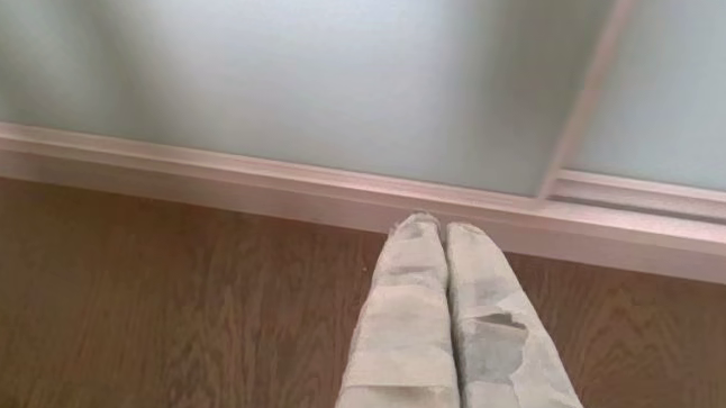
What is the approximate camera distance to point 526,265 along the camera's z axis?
2.725 ft

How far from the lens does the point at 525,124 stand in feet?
2.176

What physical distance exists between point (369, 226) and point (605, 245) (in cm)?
26.7

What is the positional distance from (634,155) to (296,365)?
39.6cm

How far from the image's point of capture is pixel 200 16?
2.012 ft

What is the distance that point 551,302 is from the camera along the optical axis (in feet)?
2.671

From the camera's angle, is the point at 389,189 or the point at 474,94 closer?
the point at 474,94

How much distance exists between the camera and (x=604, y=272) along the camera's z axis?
0.838m

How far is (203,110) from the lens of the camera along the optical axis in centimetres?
72.2

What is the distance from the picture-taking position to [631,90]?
606 millimetres

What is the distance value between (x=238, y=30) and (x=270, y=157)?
17.9 centimetres

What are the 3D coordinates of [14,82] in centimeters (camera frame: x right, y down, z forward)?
(-34.7, -11.9, 73.1)

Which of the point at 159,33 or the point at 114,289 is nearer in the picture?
the point at 159,33

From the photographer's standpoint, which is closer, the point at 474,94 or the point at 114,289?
the point at 474,94

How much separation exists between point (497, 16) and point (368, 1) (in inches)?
3.92

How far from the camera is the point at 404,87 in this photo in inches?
25.51

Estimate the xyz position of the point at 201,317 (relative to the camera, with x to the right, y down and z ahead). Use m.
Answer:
(-0.175, 0.124, 0.773)

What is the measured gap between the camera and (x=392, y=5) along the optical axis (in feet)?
1.876

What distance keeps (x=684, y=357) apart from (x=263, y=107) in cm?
53.6

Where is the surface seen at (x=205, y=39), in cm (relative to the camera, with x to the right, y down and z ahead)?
(-13.6, -13.9, 63.8)

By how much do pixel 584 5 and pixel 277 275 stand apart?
16.98 inches
